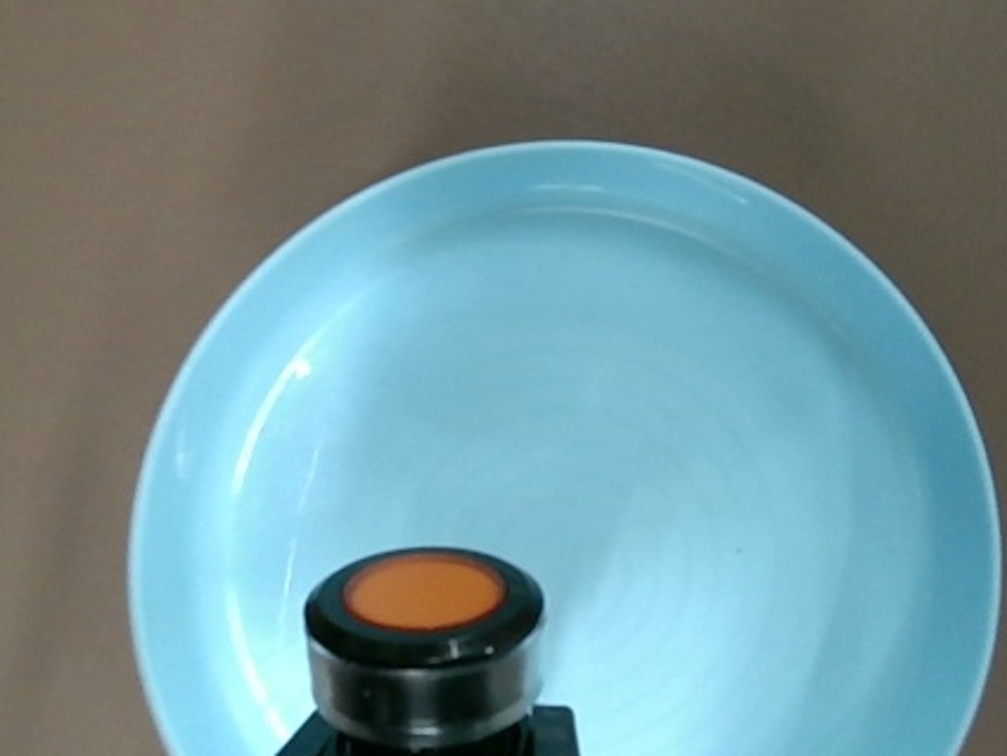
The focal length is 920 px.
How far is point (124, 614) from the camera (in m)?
0.22
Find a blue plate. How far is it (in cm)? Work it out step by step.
Position in the image: (595, 366)
Endpoints: (154, 434), (998, 545)
Apparent size = sqrt((998 - 154)^2 + (545 - 434)^2) = 851 px
Physical size: about 18.1 cm
Distance = focal length * physical size / apparent size = 920 * 18.1 / 851 = 19.6 cm
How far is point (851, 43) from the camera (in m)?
0.20
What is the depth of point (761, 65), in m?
0.20
